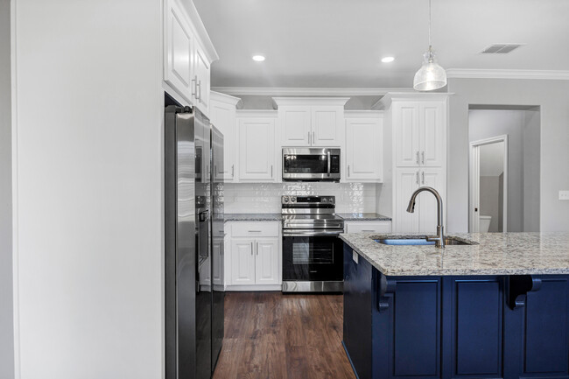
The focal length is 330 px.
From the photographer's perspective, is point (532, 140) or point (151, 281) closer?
point (151, 281)

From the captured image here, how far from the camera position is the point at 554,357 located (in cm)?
184

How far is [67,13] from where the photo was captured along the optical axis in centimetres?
157

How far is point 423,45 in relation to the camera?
3145 mm

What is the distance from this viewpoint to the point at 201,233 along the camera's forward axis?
1876 mm

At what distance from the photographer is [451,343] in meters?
1.79

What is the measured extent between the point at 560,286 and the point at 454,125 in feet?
8.27

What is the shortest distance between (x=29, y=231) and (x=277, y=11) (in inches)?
86.8

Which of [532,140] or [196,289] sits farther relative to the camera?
[532,140]

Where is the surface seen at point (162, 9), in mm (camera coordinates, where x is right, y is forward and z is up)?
(-600, 1603, 885)

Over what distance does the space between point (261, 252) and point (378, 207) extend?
1726 millimetres

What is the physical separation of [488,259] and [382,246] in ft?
1.81

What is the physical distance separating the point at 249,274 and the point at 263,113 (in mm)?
1972

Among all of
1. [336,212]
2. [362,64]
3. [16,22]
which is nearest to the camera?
[16,22]

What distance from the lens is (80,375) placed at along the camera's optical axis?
158 centimetres

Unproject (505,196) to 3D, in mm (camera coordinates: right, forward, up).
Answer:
(3209, 4738, -102)

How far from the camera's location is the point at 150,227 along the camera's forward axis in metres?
1.57

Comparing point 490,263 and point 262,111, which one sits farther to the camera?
point 262,111

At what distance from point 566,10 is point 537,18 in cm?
18

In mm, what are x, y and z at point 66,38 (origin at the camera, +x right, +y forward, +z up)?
(-1050, 1569, 728)

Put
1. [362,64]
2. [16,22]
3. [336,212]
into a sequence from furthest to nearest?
1. [336,212]
2. [362,64]
3. [16,22]

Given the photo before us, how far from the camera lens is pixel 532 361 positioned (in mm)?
1837

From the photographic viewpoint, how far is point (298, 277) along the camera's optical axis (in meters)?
3.84
